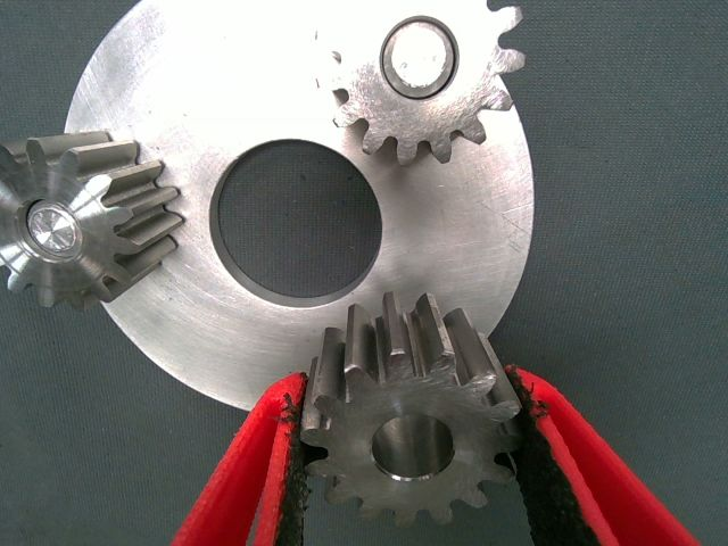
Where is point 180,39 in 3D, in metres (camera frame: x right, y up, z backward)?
(-0.048, 0.063, -0.112)

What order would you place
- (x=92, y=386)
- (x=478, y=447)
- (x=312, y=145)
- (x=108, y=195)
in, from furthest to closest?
(x=92, y=386) → (x=312, y=145) → (x=108, y=195) → (x=478, y=447)

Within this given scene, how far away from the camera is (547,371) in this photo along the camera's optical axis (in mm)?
152

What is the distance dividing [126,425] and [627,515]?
165 mm

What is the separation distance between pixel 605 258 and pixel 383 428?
95 millimetres

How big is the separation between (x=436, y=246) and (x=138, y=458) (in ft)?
0.468

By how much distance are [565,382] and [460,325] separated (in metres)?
0.086

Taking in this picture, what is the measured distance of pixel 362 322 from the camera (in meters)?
0.092

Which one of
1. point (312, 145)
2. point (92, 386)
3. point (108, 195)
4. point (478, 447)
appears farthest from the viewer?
point (92, 386)

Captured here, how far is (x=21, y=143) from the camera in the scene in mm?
102

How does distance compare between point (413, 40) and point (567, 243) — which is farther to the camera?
point (567, 243)

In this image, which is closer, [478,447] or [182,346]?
[478,447]

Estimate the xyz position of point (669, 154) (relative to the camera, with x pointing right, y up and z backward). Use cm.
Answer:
(8.8, 3.7, -12.6)

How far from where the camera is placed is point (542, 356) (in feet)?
0.492

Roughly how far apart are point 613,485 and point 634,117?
10.3 cm

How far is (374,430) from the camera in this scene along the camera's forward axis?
7.9 cm

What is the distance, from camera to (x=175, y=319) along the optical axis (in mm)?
141

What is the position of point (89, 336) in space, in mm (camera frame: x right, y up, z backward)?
(-95, -19, -149)

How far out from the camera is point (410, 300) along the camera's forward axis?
0.451 ft

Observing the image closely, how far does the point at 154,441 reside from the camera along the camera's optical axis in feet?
0.549

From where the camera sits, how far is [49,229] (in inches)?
4.12

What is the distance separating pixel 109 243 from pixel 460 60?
0.090m

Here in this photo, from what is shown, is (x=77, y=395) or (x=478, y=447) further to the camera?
(x=77, y=395)
